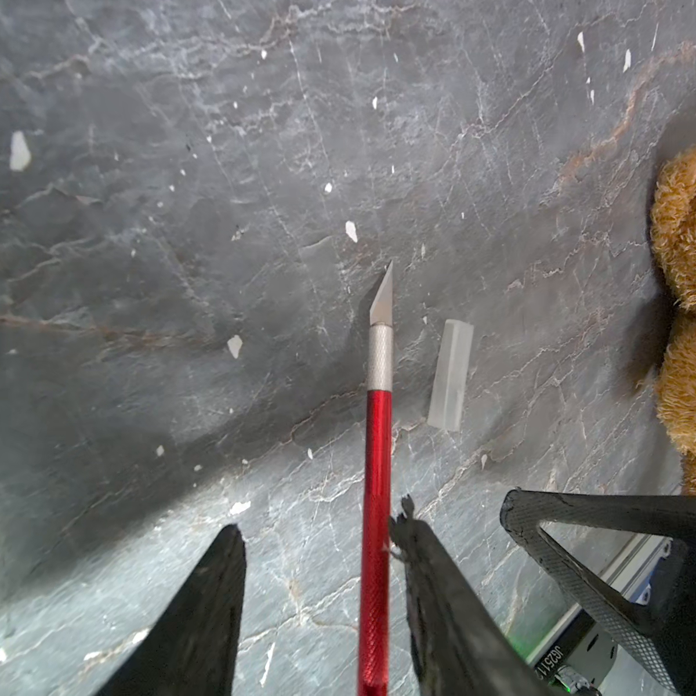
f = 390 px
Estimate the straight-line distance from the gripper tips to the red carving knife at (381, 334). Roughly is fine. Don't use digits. six centimetres
